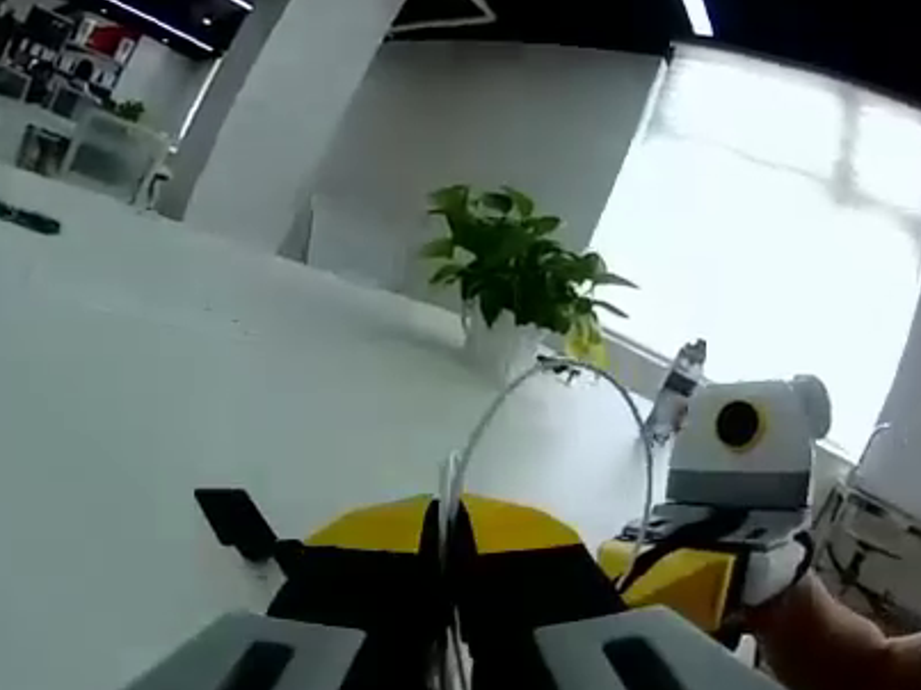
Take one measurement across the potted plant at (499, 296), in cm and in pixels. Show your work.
True size ~ 26.2 cm
Edge pixels: (466, 334), (553, 237)
Size in the image = sqrt((553 - 466)**2 + (334 - 237)**2) = 130 px
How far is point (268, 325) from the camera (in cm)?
59.6
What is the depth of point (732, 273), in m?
2.018
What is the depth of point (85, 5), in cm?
430.3
